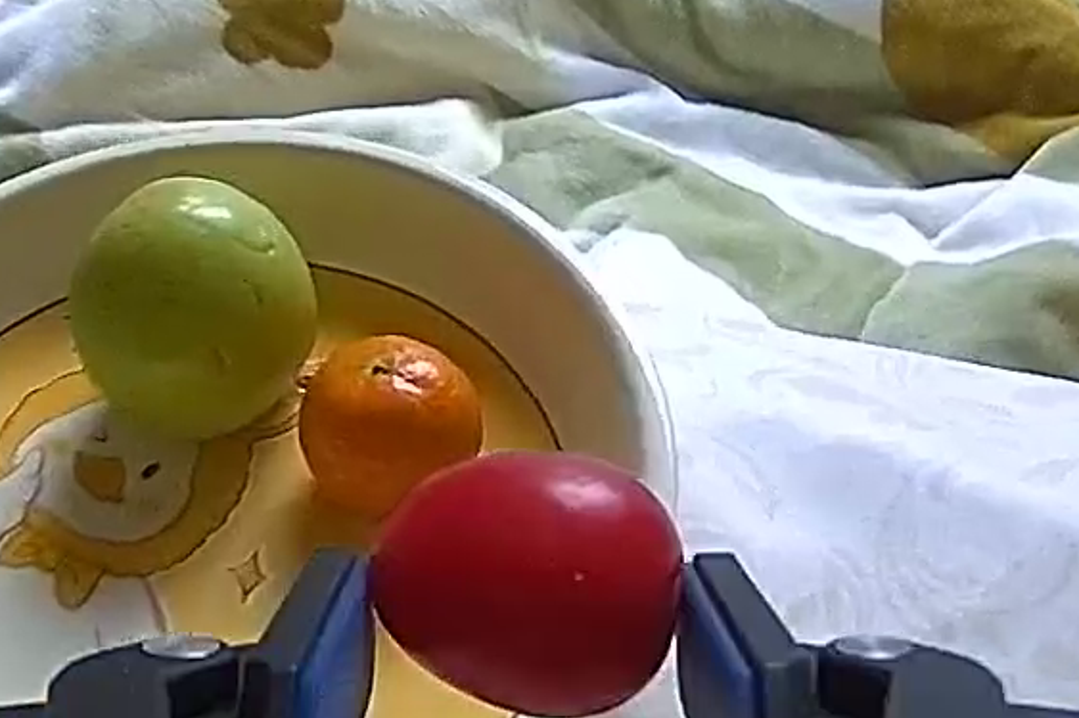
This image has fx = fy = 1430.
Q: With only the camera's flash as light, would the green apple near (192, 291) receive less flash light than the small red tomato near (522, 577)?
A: Yes
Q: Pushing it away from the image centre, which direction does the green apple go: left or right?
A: Left
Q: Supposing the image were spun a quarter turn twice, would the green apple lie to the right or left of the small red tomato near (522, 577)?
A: Right
